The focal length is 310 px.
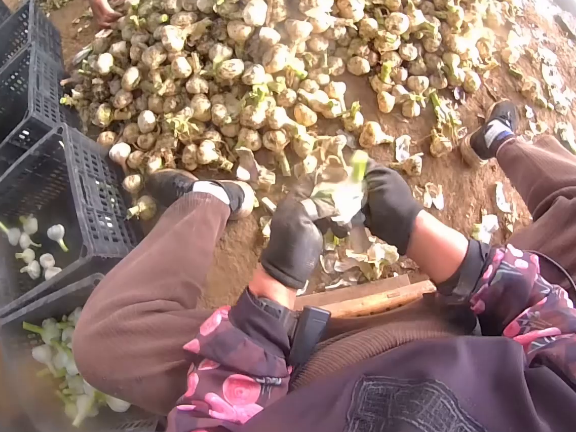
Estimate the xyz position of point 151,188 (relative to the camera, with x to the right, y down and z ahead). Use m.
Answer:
(-0.309, -0.060, 0.658)

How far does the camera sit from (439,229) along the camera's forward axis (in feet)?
1.09

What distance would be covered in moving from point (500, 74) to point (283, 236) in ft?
2.65

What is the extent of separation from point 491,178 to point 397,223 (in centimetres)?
48.7

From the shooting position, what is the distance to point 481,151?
0.60 metres

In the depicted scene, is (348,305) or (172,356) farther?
(348,305)

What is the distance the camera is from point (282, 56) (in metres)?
0.58

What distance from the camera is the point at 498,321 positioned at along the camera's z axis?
276 mm

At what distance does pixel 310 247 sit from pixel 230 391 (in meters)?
0.18

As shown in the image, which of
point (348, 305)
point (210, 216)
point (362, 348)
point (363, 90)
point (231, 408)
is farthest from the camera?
point (363, 90)

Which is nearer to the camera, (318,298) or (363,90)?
(318,298)

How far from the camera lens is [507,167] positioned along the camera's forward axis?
522 millimetres

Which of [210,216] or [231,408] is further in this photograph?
[210,216]

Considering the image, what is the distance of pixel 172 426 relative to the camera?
25.5 cm

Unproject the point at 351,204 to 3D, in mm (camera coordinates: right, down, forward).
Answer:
(75, -13, 362)

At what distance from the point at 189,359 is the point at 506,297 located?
368mm

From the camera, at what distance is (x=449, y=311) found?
317mm

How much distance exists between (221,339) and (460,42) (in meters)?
0.78

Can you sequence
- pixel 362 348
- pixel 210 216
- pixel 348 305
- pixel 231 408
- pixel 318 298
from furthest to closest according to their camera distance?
pixel 318 298 > pixel 210 216 > pixel 348 305 > pixel 362 348 > pixel 231 408

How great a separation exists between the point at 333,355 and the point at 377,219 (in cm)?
17.0

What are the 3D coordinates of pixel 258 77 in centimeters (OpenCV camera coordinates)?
(-6.1, -28.0, 58.7)

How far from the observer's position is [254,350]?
0.30 metres

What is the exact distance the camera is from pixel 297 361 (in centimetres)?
33.1
